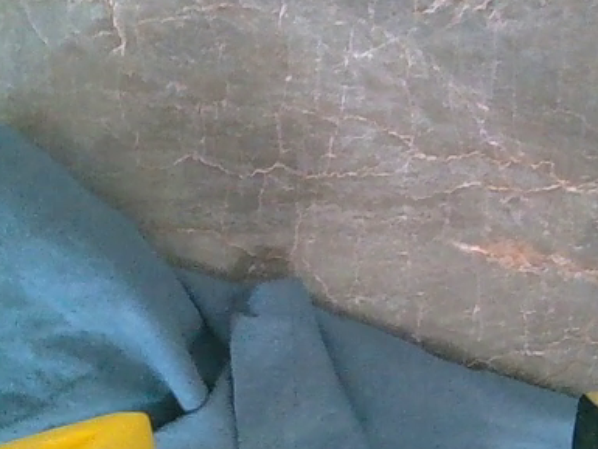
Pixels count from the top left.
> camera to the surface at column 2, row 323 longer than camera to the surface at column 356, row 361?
no
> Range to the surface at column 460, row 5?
19.3 centimeters
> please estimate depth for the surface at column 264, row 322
19.0 centimeters
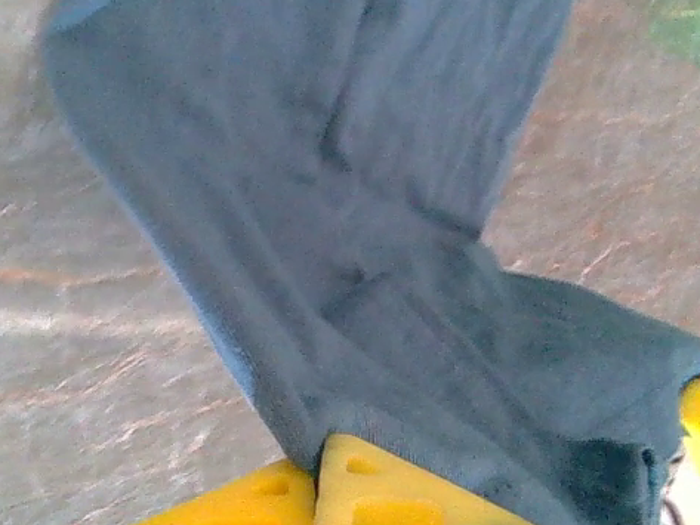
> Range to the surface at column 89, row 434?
20.2 centimeters
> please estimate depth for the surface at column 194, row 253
18.4 centimeters
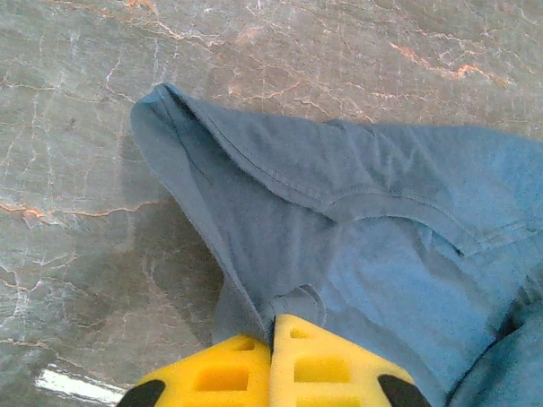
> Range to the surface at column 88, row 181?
21.0 centimeters
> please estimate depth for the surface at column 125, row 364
21.3 centimeters
